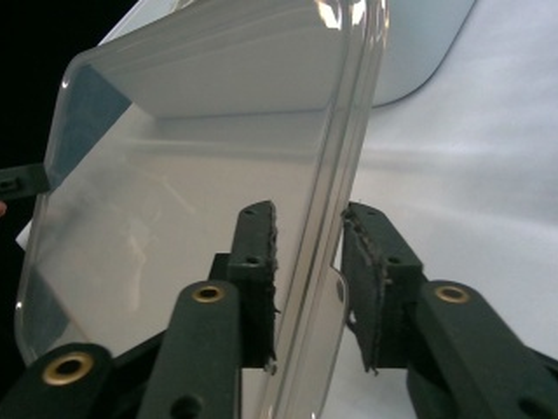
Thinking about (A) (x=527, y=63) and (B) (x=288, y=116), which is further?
(B) (x=288, y=116)

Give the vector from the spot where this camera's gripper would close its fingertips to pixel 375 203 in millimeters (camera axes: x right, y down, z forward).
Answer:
(31, -9, 40)

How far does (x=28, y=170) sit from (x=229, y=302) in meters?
0.304

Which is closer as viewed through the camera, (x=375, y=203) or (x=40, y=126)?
(x=375, y=203)

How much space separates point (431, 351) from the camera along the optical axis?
6.1 cm

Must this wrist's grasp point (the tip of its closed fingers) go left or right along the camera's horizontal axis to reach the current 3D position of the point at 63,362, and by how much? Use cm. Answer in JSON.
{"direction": "left", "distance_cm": 3.9}

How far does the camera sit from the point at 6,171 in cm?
29.4

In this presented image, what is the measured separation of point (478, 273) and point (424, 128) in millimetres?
72

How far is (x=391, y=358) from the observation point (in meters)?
0.076

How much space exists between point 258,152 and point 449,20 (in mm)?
114

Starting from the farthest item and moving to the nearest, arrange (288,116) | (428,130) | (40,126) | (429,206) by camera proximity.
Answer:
(40,126) > (288,116) > (428,130) > (429,206)

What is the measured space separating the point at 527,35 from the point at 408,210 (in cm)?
9.4

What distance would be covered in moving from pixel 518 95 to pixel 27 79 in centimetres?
121.2

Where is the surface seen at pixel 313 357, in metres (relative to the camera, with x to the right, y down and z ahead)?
(0.009, 0.038, 0.097)

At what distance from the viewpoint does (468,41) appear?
0.179m

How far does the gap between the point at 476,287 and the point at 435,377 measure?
60mm

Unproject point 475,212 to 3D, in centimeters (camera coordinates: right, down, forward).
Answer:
(6.6, 0.1, 12.7)

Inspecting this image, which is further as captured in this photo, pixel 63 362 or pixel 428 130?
pixel 428 130

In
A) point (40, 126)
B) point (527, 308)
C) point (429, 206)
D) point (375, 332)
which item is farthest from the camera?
point (40, 126)

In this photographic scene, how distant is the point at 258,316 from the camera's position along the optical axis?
7.4 cm

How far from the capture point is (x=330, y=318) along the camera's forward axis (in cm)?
9.9

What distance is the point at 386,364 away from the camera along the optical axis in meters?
0.076

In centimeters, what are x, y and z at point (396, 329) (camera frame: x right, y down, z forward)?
(2.3, 2.4, 7.5)

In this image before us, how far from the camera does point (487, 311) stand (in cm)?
6.4

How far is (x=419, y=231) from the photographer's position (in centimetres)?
13.5

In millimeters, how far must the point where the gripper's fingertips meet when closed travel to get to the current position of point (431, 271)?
45

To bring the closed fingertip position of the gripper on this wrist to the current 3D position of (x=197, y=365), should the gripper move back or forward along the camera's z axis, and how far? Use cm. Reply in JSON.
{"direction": "back", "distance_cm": 6.2}
